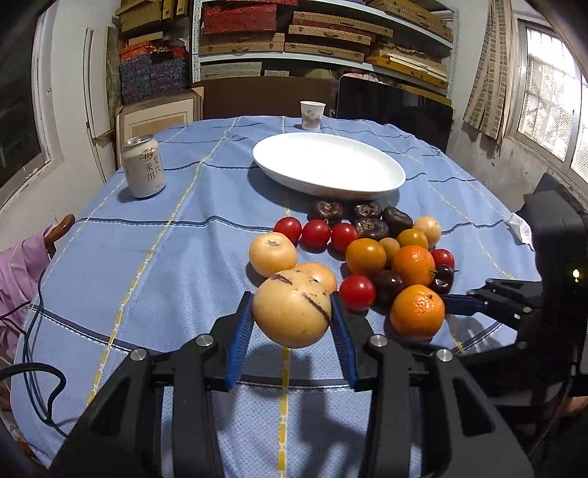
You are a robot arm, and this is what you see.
A scan reads the image's pixels row by row starting from the bottom. Which does it reach first, the pale yellow round fruit @ 290,307 or the paper cup?
the pale yellow round fruit
If the photo were read like a map with north at the top, which of the pale yellow round fruit @ 290,307 or the paper cup would be further north?
the paper cup
